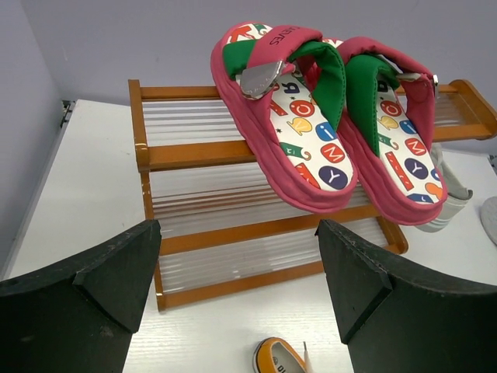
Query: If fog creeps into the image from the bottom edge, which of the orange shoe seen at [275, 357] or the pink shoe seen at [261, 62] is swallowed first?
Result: the orange shoe
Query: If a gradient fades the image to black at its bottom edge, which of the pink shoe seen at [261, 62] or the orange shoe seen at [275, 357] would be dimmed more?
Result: the orange shoe
